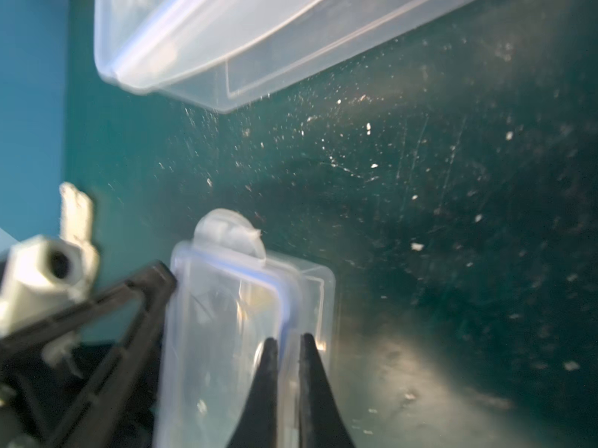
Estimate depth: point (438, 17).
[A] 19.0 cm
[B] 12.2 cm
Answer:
B
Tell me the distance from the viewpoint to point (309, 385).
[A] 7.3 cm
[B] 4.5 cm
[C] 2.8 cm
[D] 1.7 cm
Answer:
A
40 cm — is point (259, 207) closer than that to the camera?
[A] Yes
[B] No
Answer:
A
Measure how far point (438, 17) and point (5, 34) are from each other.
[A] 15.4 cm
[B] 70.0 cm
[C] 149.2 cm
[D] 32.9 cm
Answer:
B
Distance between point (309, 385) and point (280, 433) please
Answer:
2.1 cm
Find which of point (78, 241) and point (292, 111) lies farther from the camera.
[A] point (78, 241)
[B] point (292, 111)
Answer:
A
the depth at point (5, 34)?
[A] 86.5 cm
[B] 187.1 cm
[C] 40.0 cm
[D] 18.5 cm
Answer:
C
